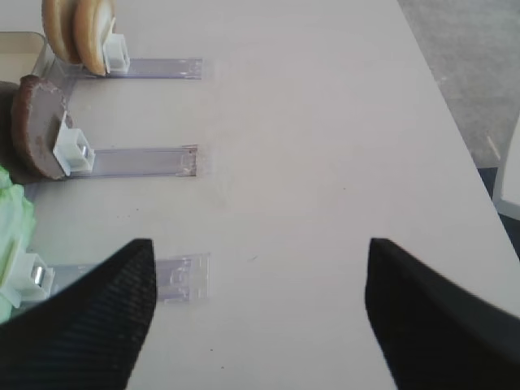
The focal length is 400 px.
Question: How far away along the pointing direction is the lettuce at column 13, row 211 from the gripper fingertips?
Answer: approximately 0.127 meters

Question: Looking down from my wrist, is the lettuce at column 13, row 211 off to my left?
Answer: yes

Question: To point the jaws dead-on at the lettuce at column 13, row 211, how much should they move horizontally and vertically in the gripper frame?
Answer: left 0.157 meters, down 0.043 meters

